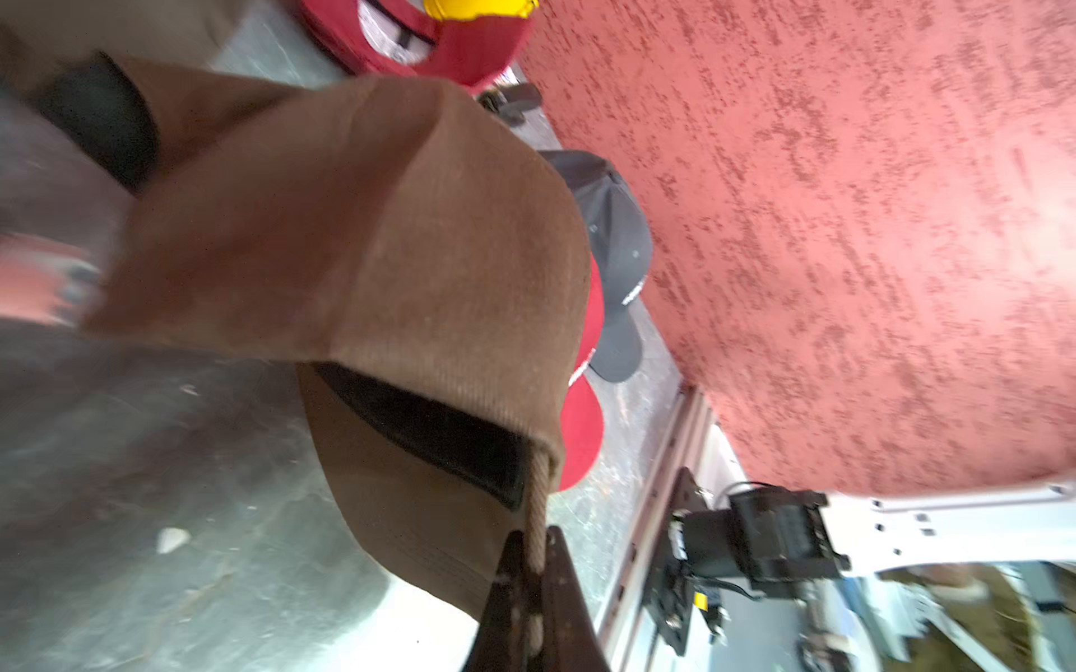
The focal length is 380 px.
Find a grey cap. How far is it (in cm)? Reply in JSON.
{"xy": [622, 246], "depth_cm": 37.7}
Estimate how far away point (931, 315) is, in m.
0.507
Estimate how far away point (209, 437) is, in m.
0.175
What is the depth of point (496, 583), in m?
0.075
